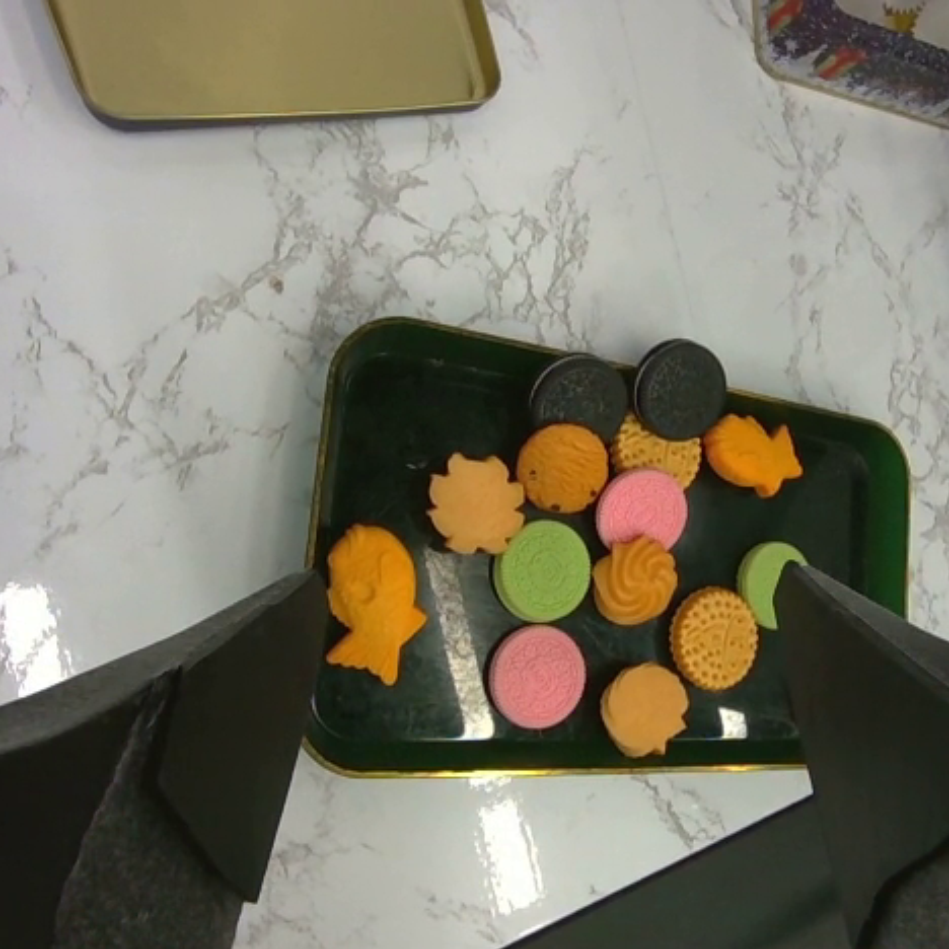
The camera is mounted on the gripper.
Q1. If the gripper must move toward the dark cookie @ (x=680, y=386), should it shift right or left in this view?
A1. Right.

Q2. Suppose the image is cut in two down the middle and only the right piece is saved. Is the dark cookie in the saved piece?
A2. Yes.

